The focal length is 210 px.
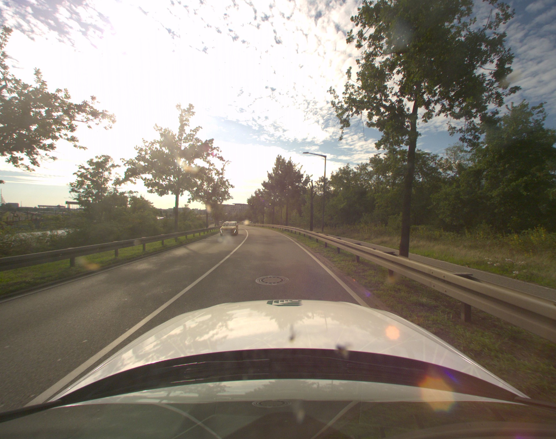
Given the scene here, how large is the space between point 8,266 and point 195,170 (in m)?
11.7

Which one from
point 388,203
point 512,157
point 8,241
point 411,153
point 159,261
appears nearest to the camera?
point 411,153

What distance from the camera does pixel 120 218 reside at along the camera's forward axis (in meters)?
18.8

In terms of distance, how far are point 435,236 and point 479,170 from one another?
19.5 feet

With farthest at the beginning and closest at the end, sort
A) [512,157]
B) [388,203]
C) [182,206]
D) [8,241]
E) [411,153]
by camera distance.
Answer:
[182,206] > [388,203] > [512,157] > [8,241] > [411,153]

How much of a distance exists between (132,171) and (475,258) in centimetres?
1746

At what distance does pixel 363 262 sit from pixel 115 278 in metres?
7.45

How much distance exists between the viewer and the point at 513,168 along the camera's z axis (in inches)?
574

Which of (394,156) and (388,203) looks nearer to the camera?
(394,156)

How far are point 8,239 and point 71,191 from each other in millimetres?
8313

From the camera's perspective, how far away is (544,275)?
5101 mm

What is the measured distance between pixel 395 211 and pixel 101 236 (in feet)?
97.5

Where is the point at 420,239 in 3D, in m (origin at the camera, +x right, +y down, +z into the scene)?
(8.59, 1.22, 12.71)

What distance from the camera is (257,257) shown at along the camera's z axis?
8.88 metres

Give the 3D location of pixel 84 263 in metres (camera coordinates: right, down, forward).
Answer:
(-6.84, 1.54, 7.66)

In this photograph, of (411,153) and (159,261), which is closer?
(411,153)

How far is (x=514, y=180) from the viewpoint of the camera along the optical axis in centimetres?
1405

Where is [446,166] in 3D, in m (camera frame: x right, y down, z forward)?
(23.44, -7.28, 29.35)

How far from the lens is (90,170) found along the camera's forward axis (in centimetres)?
1576

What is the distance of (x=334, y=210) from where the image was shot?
35.2 meters

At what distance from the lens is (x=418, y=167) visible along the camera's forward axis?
29.0 m

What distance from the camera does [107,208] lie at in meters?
16.9

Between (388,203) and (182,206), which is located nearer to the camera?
(388,203)
